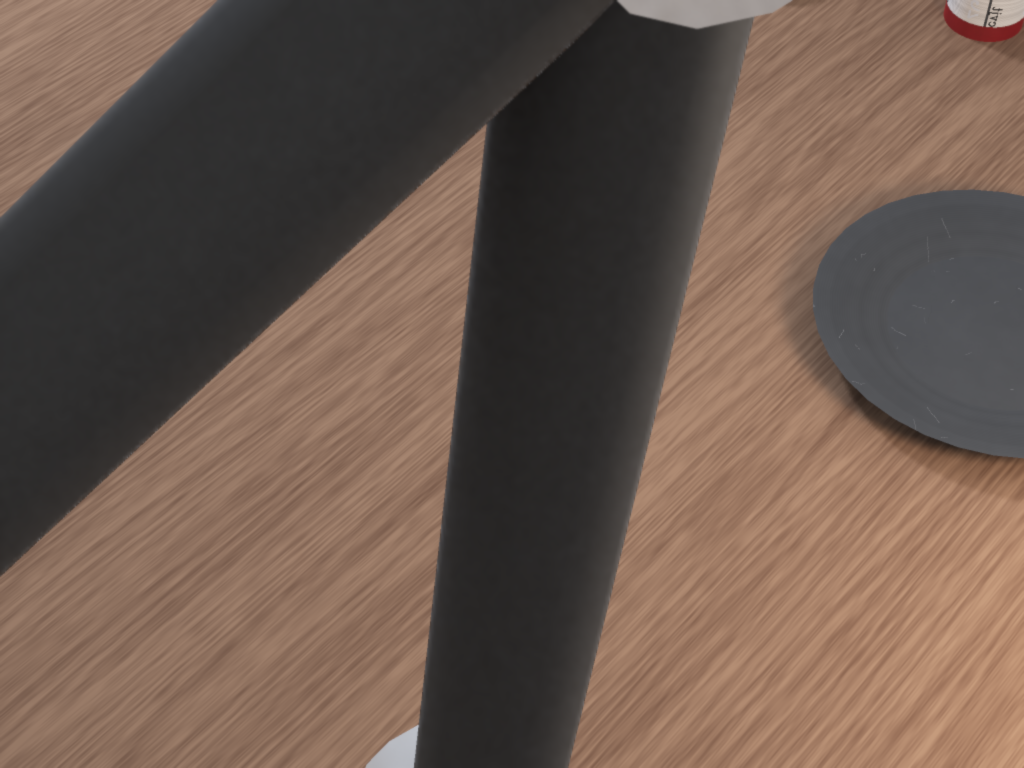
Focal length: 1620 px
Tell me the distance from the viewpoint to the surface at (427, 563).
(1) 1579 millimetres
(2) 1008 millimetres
2
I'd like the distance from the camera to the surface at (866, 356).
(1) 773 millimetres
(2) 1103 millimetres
2
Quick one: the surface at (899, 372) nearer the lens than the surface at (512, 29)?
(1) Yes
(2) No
2
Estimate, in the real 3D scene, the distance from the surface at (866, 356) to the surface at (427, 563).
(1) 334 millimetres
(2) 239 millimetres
1
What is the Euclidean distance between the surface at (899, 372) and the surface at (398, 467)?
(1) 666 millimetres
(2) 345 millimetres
2
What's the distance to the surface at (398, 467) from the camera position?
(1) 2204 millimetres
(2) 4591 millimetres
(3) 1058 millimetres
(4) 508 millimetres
3
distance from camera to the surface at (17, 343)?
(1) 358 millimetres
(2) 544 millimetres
1
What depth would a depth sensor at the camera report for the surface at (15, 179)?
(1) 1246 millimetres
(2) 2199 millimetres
1
